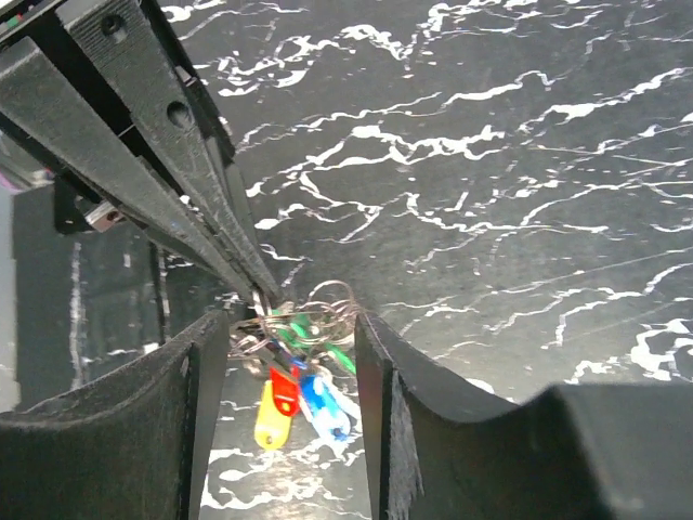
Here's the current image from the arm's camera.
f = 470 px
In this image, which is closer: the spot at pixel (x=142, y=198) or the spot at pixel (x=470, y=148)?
The spot at pixel (x=142, y=198).
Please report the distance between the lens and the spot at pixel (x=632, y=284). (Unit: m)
0.327 meters.
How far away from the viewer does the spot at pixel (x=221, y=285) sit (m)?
0.354 meters.
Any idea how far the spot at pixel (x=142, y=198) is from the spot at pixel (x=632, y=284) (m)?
0.314 meters.
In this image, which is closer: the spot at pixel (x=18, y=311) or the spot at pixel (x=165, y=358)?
The spot at pixel (x=165, y=358).
